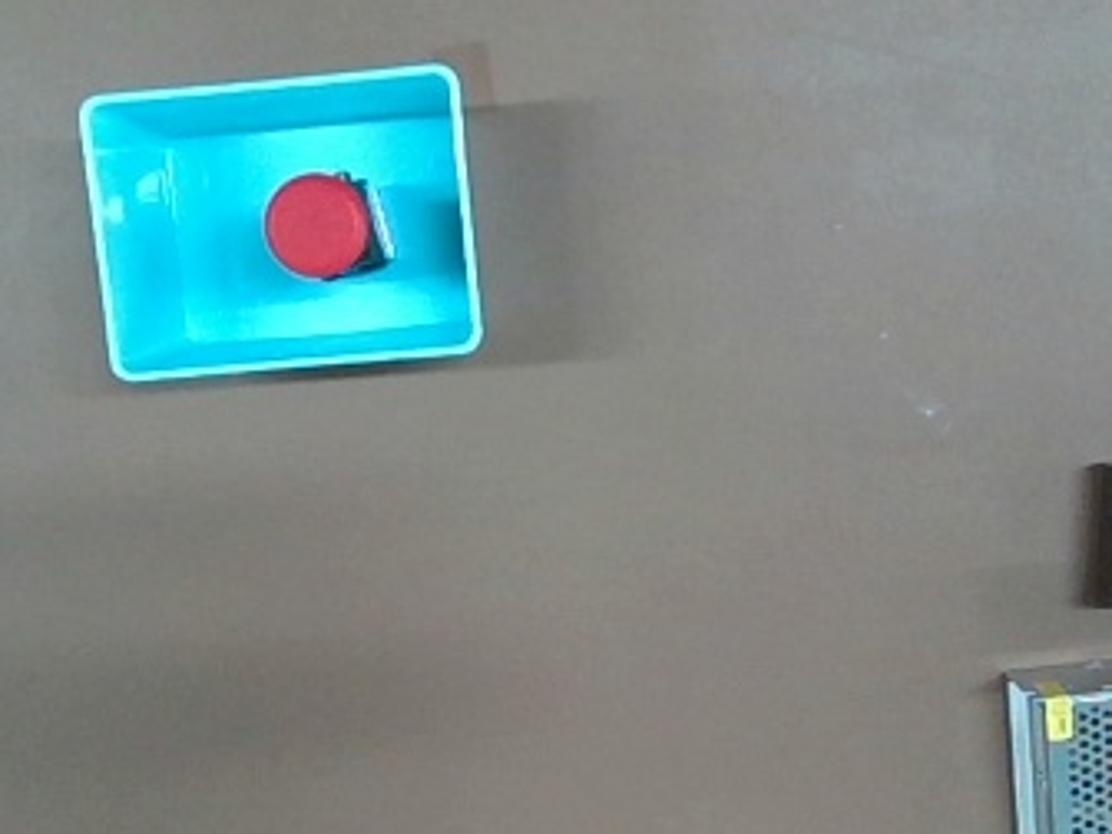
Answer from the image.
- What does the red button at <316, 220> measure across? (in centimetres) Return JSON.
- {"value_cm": 3.9}
